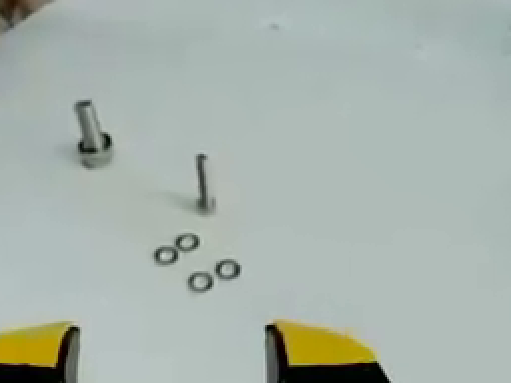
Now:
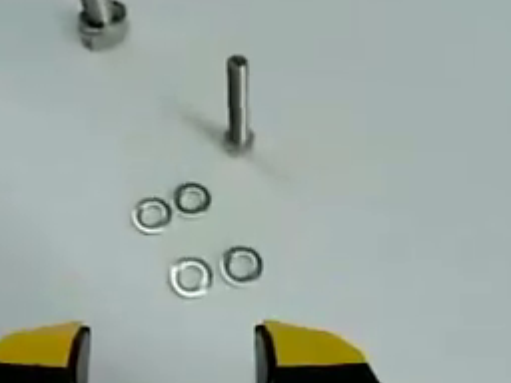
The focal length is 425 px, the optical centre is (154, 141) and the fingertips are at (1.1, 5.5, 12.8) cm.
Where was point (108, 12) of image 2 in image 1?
[100, 141]
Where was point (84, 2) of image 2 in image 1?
[83, 136]
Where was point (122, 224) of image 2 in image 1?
[147, 265]
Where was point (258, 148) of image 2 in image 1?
[219, 207]
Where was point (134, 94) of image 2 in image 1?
[130, 190]
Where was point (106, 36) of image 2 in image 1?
[100, 158]
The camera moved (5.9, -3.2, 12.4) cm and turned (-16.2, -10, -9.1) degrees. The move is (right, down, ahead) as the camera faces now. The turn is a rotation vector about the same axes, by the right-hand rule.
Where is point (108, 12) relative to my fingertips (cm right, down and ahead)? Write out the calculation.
Same point in image 1: (100, 141)
Lens distortion: small
With the camera's turn undone = (100, 141) rotated by (16.2, 10, 9.1) degrees = (185, 15)
Disparity in x = 185 - 108 = 77 px
Pixels from centre = 185 - 154 = 31 px
Depth = (focal length × move right - pixels from centre × move ahead) / disparity = (425 × 5.9 - 31 × 12.4) / 77 = (2507.5 - 384.4) / 77 = 2123.1 / 77 = 27.6 cm
Right of the camera ≈ -3.1 cm
Down from the camera ≈ -8.7 cm
Offset = (right, down, depth) - fingertips = (-3.1, -8.7, 27.6) - (1.1, 5.5, 12.8) = (-4.2, -14.2, 14.8) cm
Would the fingertips close on that exact spot? no
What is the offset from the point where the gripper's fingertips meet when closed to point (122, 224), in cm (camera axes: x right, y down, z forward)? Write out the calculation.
Same point in image 1: (147, 265)
Lens distortion: small
With the camera's turn undone = (147, 265) rotated by (16.2, 10, 9.1) degrees = (211, 146)
Disparity in x = 211 - 122 = 89 px
Pixels from centre = 211 - 154 = 57 px
Depth = (focal length × move right - pixels from centre × move ahead) / disparity = (425 × 5.9 - 57 × 12.4) / 89 = (2507.5 - 706.8) / 89 = 1800.7 / 89 = 20.2 cm
Right of the camera = (x - centre x) × depth / focal length = (122 - 154) × 20.2 / 425 = -1.5 cm
Down from the camera = (y - centre y) × depth / focal length = (224 - 141) × 20.2 / 425 = 3.9 cm
Offset = (right, down, depth) - fingertips = (-1.5, 3.9, 20.2) - (1.1, 5.5, 12.8) = (-2.6, -1.6, 7.4) cm
Would the fingertips close on that exact spot? no
